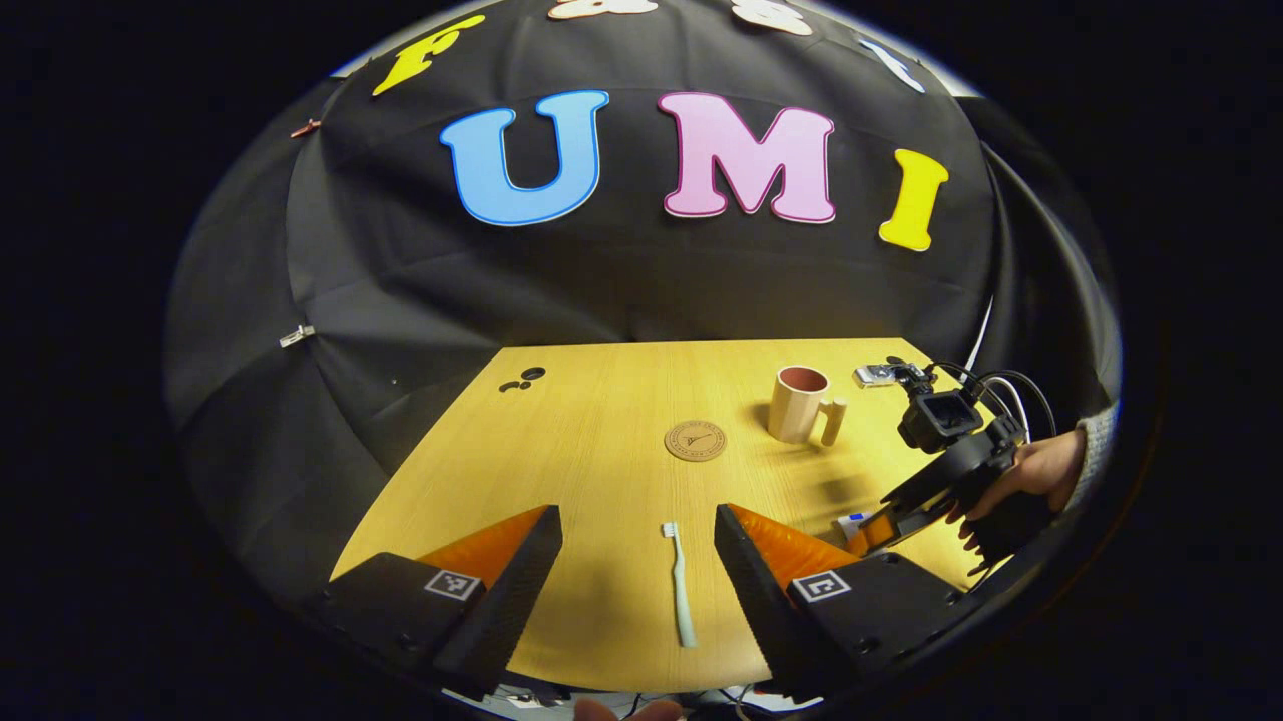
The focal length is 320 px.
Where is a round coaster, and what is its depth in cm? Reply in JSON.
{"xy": [695, 440], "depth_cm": 44.3}
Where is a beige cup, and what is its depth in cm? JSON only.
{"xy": [799, 404], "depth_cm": 38.6}
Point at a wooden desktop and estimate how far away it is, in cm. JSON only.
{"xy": [601, 431], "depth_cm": 47.0}
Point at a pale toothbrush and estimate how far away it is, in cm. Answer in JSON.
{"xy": [681, 586], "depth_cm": 23.7}
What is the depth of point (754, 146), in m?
0.408
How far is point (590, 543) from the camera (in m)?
0.293
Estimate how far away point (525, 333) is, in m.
0.694
